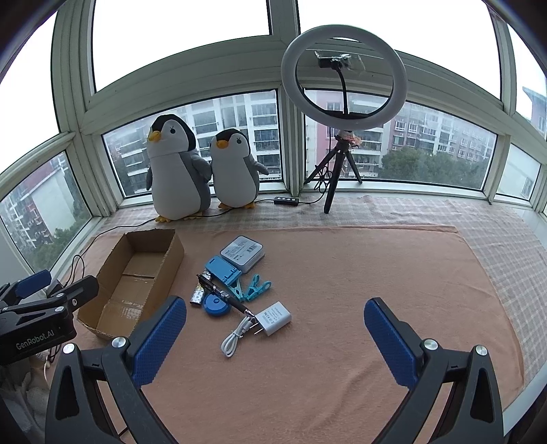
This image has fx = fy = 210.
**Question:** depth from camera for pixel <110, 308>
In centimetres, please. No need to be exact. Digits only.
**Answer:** 33

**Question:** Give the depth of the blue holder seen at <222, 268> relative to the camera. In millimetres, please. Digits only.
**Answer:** 394

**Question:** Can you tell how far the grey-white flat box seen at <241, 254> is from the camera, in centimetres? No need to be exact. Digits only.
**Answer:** 41

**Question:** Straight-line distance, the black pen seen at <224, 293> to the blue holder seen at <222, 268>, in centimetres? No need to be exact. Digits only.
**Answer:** 6

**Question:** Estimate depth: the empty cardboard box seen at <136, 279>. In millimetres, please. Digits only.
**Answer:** 396

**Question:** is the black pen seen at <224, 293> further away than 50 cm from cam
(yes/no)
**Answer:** no

